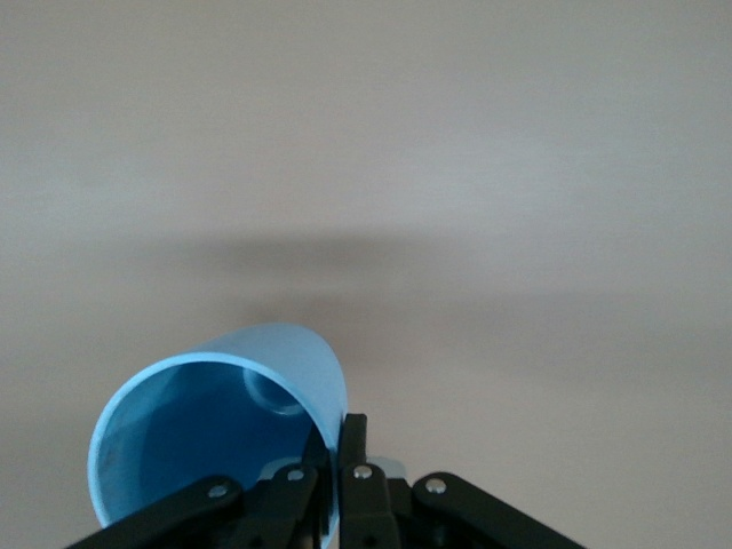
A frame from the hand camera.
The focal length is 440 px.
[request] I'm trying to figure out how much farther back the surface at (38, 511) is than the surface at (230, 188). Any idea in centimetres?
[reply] 6.1
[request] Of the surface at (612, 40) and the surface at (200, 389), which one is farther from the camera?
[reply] surface at (612, 40)
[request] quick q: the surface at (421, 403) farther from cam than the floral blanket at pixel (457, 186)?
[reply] floral blanket not found
